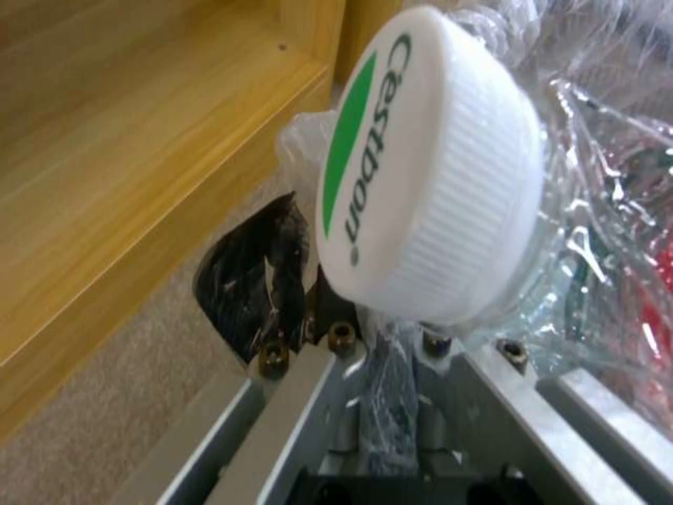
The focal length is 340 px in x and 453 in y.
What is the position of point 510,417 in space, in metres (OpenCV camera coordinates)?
(0.040, 0.028, 0.078)

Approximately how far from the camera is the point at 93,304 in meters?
0.359

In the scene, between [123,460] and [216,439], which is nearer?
[216,439]

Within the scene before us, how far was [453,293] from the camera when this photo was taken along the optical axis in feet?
0.291

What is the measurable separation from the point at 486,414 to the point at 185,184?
40.0cm

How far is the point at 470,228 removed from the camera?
3.19 inches

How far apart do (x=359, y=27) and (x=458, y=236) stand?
590mm

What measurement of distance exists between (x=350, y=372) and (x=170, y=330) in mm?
395

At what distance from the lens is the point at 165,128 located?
1.425ft

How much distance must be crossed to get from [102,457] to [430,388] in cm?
40.7

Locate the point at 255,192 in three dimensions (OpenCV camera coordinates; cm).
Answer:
(-12.4, -7.2, 53.3)

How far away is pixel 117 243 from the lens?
36.4 cm

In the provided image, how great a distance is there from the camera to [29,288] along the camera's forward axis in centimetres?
32.6

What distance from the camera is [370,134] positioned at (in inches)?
3.80

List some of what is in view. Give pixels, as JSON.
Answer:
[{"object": "crinkled clear liner", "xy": [596, 232]}]

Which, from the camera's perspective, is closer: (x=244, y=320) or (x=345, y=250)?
(x=345, y=250)

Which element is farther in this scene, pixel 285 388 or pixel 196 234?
pixel 196 234

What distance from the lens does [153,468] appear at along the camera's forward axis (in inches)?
2.66
